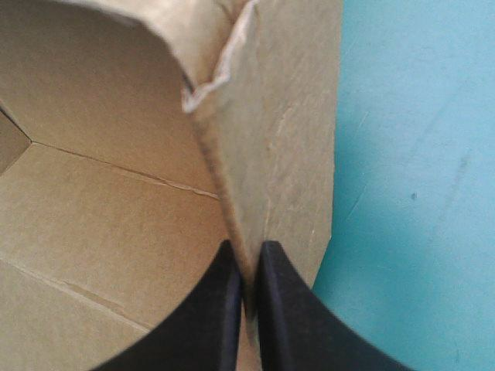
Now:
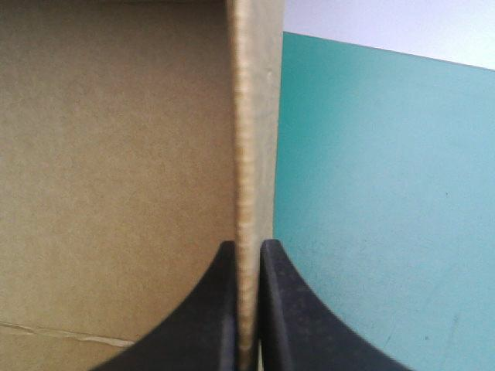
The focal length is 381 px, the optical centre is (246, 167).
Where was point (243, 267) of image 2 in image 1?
moved
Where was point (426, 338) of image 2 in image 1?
[421, 197]
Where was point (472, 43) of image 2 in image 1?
out of view
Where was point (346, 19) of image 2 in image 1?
out of view
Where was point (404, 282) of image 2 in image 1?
[393, 117]
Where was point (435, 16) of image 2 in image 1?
out of view
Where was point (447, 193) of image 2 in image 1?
out of view
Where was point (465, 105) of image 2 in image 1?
out of view
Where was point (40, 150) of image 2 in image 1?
out of view
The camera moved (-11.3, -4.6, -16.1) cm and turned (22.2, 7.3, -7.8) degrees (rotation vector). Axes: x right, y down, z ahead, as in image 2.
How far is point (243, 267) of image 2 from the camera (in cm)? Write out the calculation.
In image 1: it moved, so can't triangulate
Depth ~ 9.7 cm
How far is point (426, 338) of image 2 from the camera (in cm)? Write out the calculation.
In image 1: (421, 197)
Lens distortion: small
Corrected for the turn = (421, 197) rotated by (-22.2, -7.3, 7.8) degrees = (366, 376)
Parallax in x = 366 - 426 = -60 px
Pixels from centre = 366 - 246 = 120 px
Depth = (focal length * move right - pixels from centre * move ahead) / parallax = (381 * (-11.3) - 120 * (-16.1)) / (-60) = (-4305.3 - (-1932)) / (-60) = -2373.3 / (-60) = 39.6 cm
